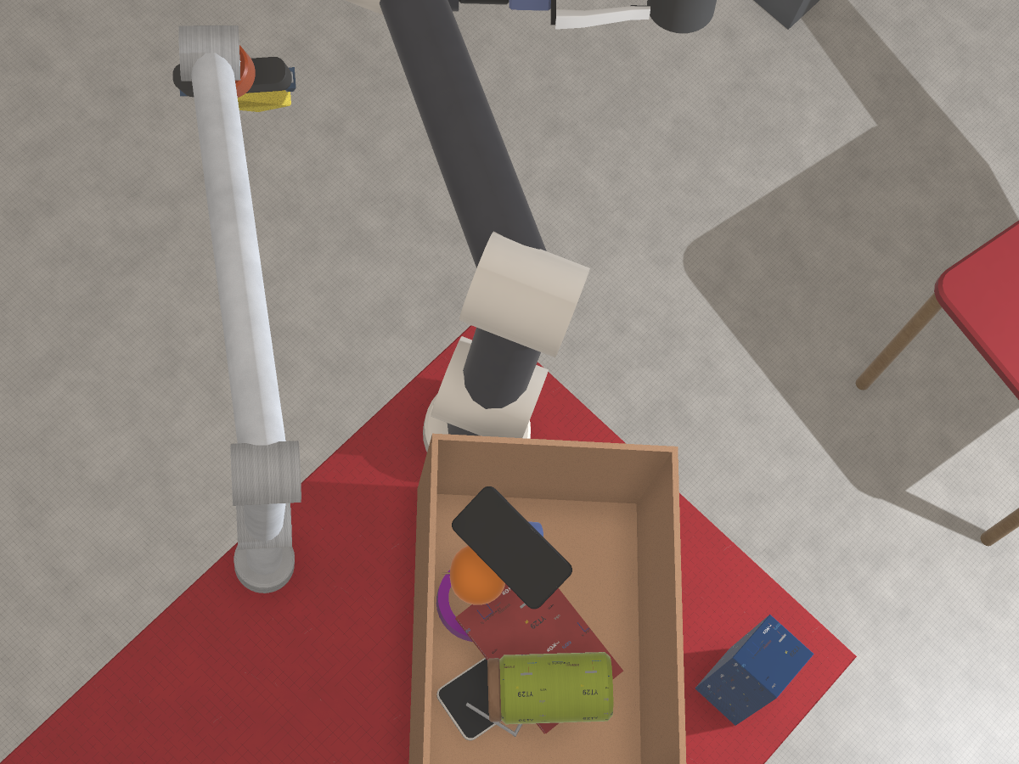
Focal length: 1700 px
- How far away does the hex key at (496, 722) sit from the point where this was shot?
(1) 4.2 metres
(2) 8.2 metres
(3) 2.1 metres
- 3
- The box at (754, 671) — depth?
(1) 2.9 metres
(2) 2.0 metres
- 2
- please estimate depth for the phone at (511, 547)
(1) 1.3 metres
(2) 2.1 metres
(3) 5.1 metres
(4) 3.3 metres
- 2
